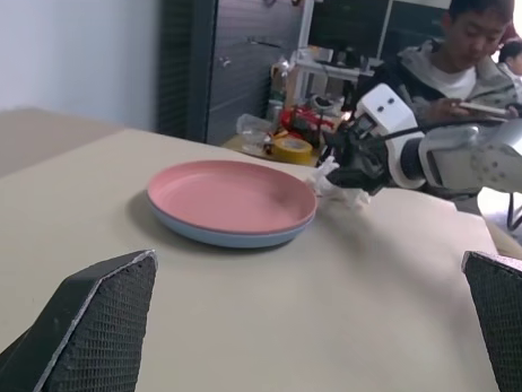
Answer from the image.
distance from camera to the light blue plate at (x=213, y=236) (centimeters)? 43.8 cm
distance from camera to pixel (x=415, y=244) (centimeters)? 52.0 cm
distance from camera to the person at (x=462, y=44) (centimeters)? 113.4 cm
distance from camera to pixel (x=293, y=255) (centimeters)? 45.8 cm
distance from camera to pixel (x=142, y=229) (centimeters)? 46.8 cm
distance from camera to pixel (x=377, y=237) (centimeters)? 52.3 cm
